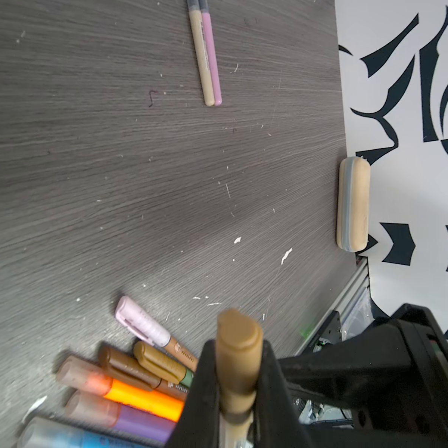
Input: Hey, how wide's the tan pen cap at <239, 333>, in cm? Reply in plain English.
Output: About 1.2 centimeters.
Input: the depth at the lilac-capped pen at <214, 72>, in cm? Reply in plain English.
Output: 25.8 centimeters from the camera.
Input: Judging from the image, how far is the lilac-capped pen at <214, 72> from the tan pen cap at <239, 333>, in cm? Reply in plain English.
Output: Around 25.6 centimeters.
